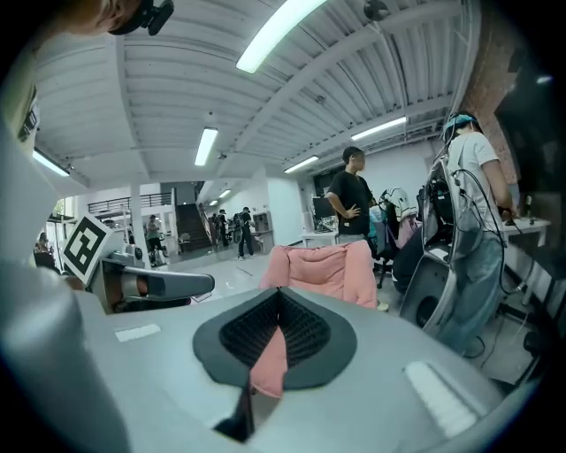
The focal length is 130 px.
ok so the chair at pixel [323, 271] and the surface at [368, 294], which one is further away from the camera in this shot
=> chair at pixel [323, 271]
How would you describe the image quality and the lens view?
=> It is a wide fisheye view with dark corners, strong curved distortion and slightly soft detail.
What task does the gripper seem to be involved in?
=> It seems to be handling or folding a piece of soft fabric on a table.
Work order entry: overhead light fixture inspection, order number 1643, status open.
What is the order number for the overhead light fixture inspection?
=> The order number is 1643.
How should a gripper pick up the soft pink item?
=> Pinch a fold gently and lift slowly.
Range to the surface at [344, 129]? Use m. Digits only.
=> 2.58
